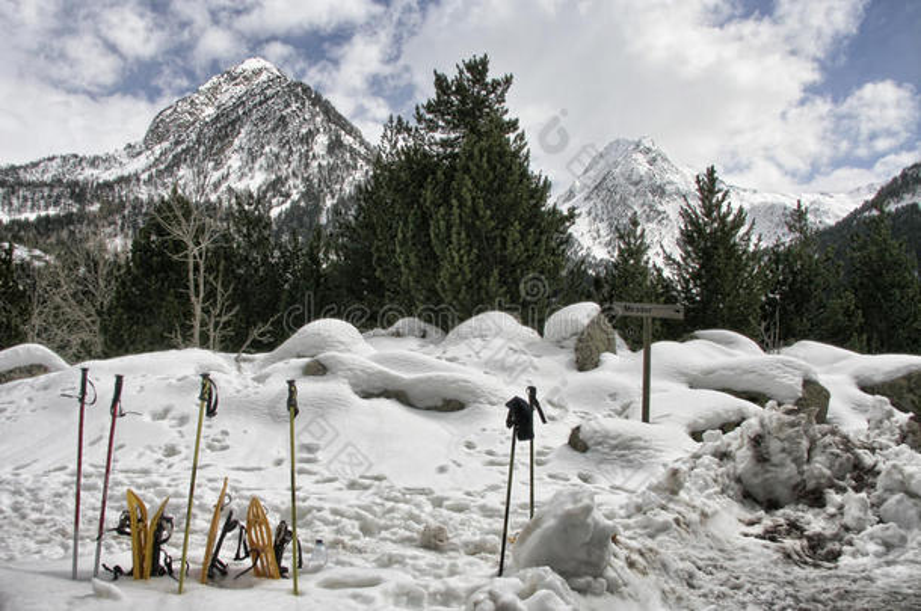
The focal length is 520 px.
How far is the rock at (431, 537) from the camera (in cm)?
355.7
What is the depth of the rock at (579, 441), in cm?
591.8
